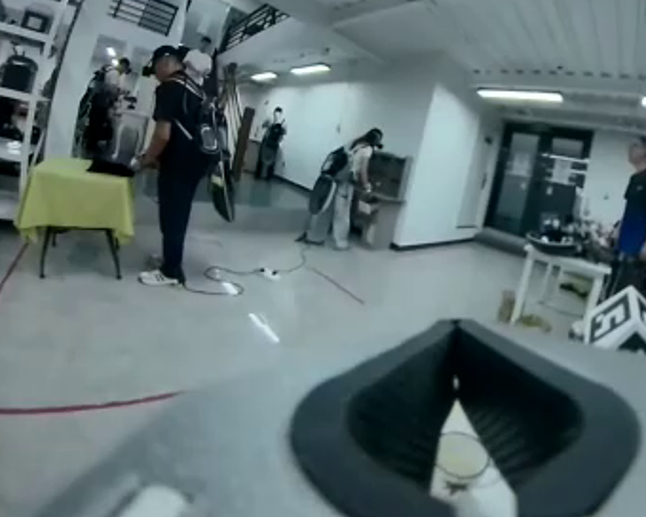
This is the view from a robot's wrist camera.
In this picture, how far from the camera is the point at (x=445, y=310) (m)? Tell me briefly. Estimated at 2.46 m.
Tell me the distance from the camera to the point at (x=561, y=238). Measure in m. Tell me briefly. Estimated at 1.52 m.
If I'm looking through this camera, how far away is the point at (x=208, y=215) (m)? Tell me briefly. Roughly 3.55 m from the viewpoint.
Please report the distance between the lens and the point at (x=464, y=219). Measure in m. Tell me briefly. Close to 4.56 m.
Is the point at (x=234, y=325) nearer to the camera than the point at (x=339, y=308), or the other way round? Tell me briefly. Going with the point at (x=234, y=325).
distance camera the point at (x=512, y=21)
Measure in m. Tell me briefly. 1.82 m or so.
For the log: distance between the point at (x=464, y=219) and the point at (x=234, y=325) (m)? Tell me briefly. About 4.08 m, straight-line.
